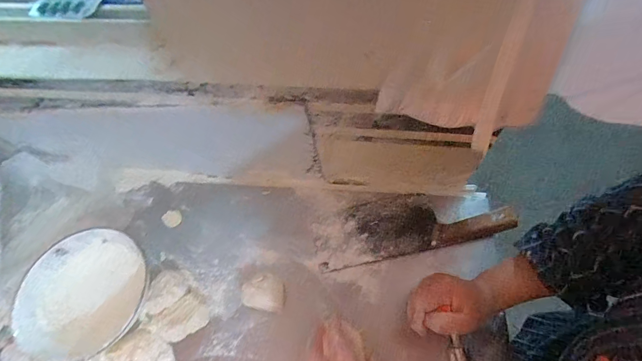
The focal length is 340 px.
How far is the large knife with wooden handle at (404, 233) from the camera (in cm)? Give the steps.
Edge pixels: (316, 254), (514, 210)
True size ≈ 30.9 cm
Apparent size = sqrt((514 - 316)^2 + (254 - 210)^2) = 203 px
Depth = focal length * true size / apparent size = 340 * 30.9 / 203 = 51.8 cm
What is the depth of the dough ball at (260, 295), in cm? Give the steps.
Edge pixels: (241, 292), (285, 292)
True size ≈ 6.2 cm
Apparent size = 285 - 241 = 44 px
Depth = focal length * true size / apparent size = 340 * 6.2 / 44 = 47.9 cm
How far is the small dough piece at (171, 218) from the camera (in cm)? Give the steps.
Edge pixels: (161, 218), (182, 218)
True size ≈ 3.5 cm
Apparent size = 182 - 161 = 21 px
Depth = focal length * true size / apparent size = 340 * 3.5 / 21 = 56.7 cm
